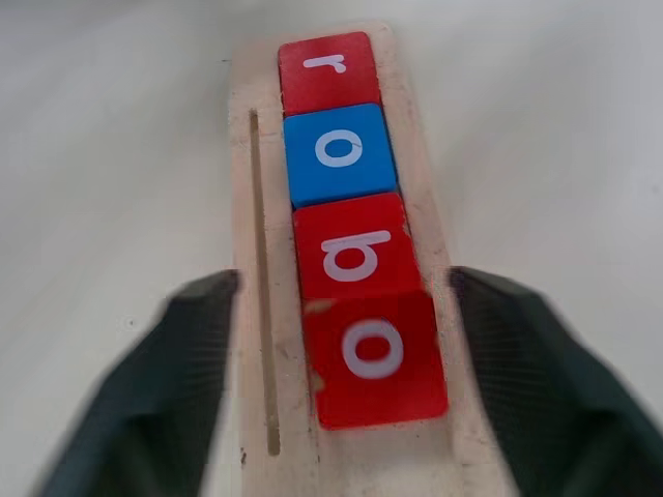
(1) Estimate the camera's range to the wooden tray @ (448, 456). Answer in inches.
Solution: 4
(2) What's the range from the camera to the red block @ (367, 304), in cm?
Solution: 10
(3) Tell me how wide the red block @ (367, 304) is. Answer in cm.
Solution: 3
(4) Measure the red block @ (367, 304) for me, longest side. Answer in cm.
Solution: 6
